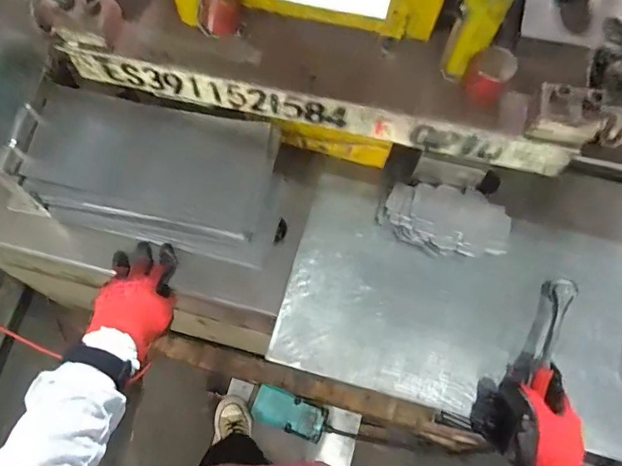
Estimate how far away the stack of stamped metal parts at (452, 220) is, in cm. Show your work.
Edge pixels: (377, 214), (509, 237)
True span: about 16.2 cm
Apparent span = sqrt((509 - 377)^2 + (237 - 214)^2) = 134 px
Focal length: about 460 px
Distance = focal length * true span / apparent span = 460 * 16.2 / 134 = 55.6 cm
